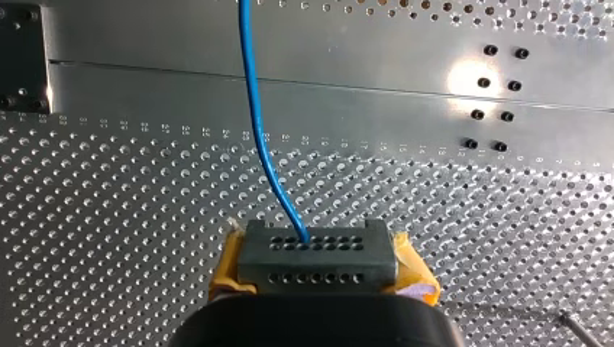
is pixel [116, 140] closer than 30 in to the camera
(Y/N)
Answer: Y
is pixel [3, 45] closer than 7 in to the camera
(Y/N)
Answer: N
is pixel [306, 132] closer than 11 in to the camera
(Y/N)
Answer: N
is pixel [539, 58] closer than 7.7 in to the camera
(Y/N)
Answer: N
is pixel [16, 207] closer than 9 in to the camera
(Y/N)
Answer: N
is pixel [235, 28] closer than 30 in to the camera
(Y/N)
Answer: Y
